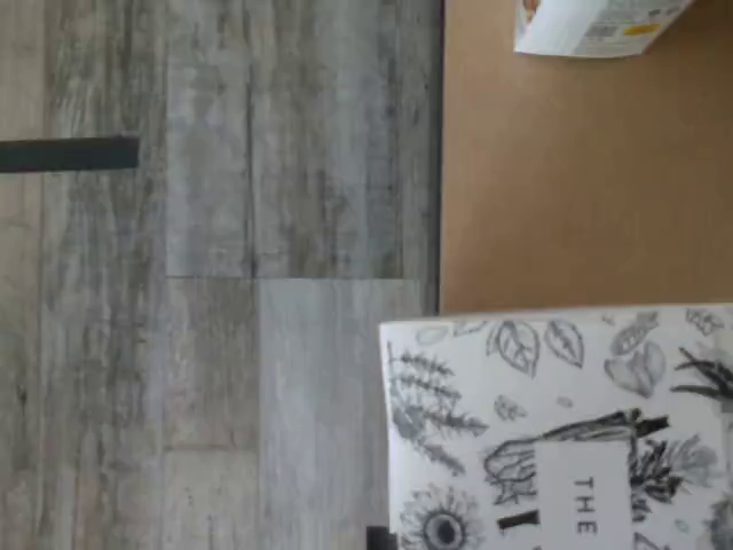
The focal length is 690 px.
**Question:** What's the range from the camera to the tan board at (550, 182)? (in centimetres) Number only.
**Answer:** 31.7

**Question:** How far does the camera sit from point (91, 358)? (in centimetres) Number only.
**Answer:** 39.3

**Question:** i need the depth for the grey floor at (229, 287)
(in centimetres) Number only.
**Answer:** 39.3

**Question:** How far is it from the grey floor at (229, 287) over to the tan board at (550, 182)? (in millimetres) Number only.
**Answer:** 186

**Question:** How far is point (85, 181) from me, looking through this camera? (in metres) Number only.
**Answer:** 0.396

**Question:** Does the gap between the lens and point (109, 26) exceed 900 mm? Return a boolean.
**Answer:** false

